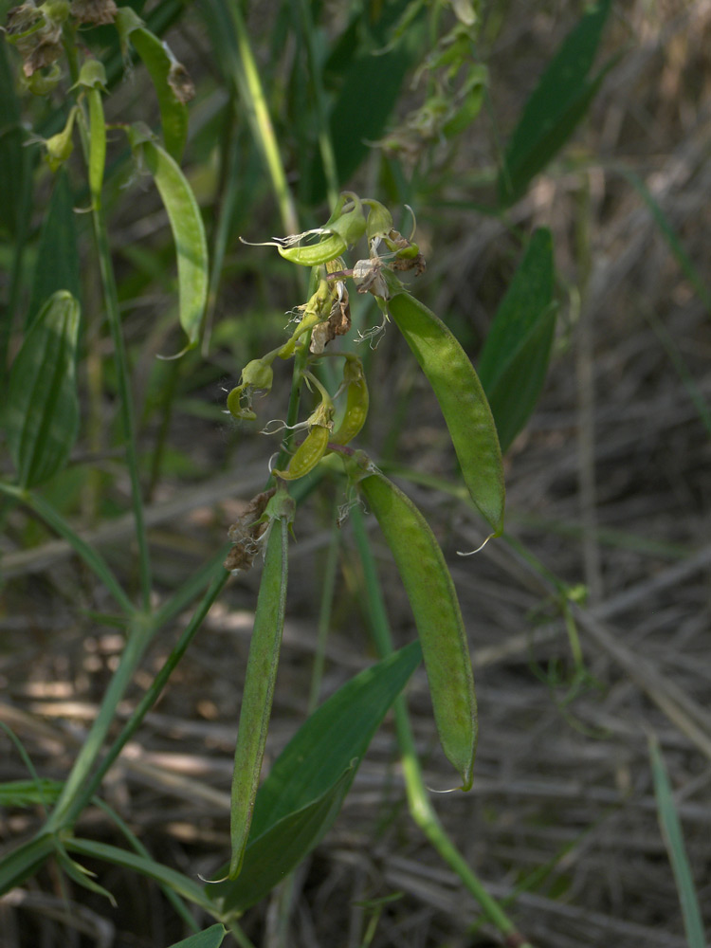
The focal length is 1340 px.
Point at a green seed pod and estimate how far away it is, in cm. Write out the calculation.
Pixel: (431, 616)
Edge pixels: (360, 460), (468, 787)
Size in pixels = sqrt((468 - 360)^2 + (787 - 460)^2) = 344 px
Physical size: about 6.6 cm
Depth = focal length * physical size / size in pixels = 1340 * 6.6 / 344 = 25.7 cm
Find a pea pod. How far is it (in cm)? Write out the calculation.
Pixel: (260, 676)
Edge pixels: (231, 878), (282, 491)
Size in pixels = sqrt((282 - 231)^2 + (878 - 491)^2) = 390 px
Physical size: about 7.1 cm
Depth = focal length * physical size / size in pixels = 1340 * 7.1 / 390 = 24.4 cm
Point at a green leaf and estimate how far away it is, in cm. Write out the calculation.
Pixel: (313, 778)
Edge pixels: (227, 907), (413, 642)
Size in pixels = sqrt((413 - 227)^2 + (907 - 642)^2) = 324 px
Physical size: about 7.3 cm
Depth = focal length * physical size / size in pixels = 1340 * 7.3 / 324 = 30.2 cm
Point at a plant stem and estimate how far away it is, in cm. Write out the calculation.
Pixel: (123, 397)
Edge pixels: (98, 207), (146, 610)
Size in pixels = sqrt((146 - 98)^2 + (610 - 207)^2) = 406 px
Physical size: about 9.6 cm
Depth = focal length * physical size / size in pixels = 1340 * 9.6 / 406 = 31.7 cm
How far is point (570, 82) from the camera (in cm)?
42.3
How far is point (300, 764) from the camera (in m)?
0.308
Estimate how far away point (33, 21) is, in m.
0.281
